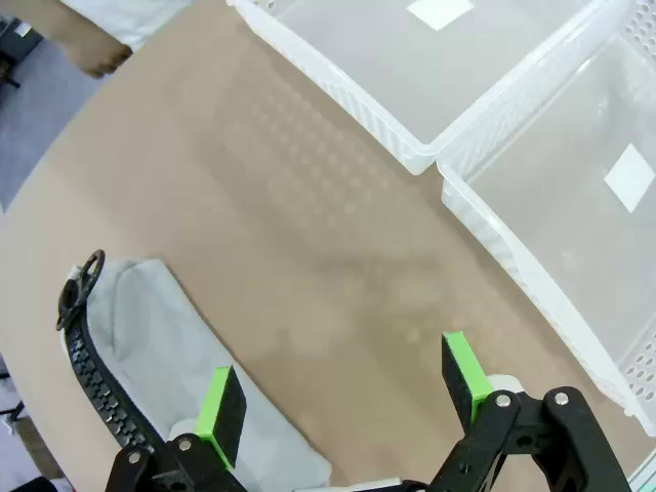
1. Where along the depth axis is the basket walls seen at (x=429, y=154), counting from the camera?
The depth is 6.7 inches.
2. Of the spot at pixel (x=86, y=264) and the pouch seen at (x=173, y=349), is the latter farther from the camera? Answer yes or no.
yes
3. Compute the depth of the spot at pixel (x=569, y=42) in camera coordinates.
It's 7.0 inches away.
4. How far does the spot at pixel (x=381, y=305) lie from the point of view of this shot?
It's 9.5 inches away.
